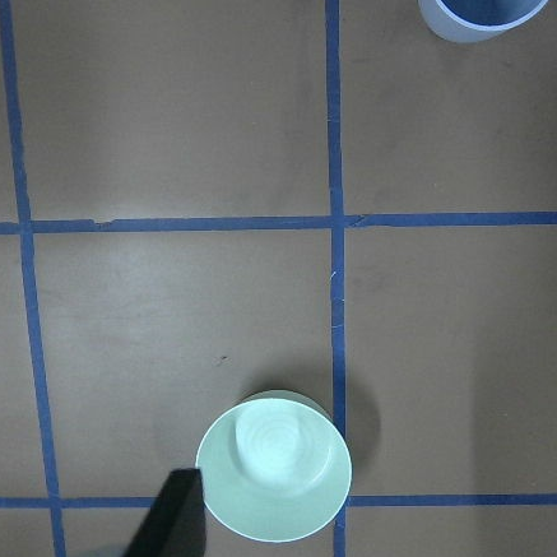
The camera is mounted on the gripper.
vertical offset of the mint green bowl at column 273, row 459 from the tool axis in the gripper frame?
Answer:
down 14.1 centimetres
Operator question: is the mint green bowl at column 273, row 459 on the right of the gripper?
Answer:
no
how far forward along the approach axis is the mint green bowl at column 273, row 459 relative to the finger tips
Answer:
32.1 centimetres
